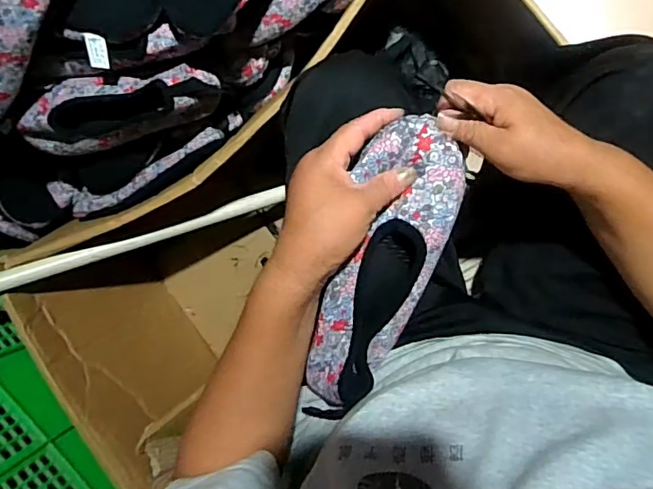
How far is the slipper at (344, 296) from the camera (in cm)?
42.7
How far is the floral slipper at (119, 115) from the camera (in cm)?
59.2
